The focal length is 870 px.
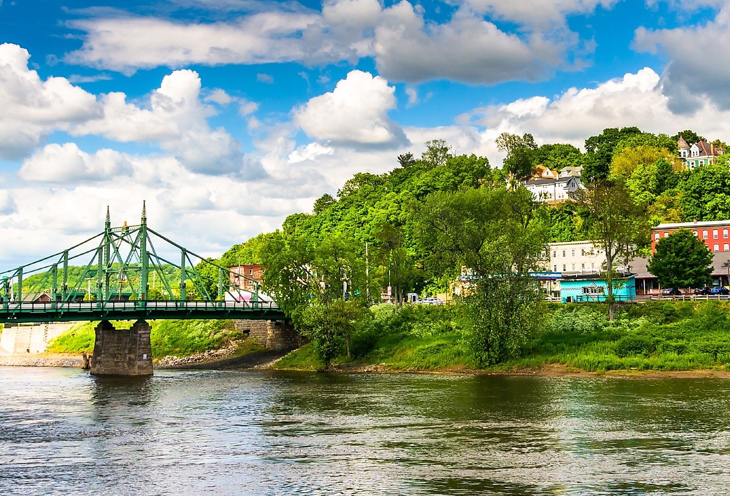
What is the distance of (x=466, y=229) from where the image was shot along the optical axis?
7481 cm

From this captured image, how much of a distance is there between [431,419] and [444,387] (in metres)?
15.5

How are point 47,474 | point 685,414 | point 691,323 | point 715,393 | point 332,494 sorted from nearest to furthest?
1. point 332,494
2. point 47,474
3. point 685,414
4. point 715,393
5. point 691,323

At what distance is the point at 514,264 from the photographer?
69124 millimetres

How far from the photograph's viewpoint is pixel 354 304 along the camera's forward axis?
3108 inches

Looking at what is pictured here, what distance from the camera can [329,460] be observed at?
1359 inches

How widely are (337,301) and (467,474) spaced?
1896 inches

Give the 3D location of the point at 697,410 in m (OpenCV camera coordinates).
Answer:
(17.22, 8.45, 44.07)

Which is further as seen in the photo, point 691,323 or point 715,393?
point 691,323

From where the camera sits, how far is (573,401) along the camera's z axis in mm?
48969

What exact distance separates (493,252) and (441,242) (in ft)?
30.8

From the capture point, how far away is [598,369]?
64791mm

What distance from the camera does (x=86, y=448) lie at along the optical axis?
40.6 metres

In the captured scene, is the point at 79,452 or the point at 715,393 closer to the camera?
the point at 79,452

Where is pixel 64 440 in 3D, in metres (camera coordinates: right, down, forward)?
(-13.95, 8.99, 43.05)

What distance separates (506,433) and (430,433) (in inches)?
134

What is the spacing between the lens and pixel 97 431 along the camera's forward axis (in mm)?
46108

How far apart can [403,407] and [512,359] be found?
21.8 m

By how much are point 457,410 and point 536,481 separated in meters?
17.5

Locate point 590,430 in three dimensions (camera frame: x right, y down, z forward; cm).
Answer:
(1021, 827, 3903)

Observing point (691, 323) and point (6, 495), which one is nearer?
point (6, 495)

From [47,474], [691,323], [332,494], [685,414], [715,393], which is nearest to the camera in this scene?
[332,494]

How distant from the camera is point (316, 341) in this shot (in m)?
80.2
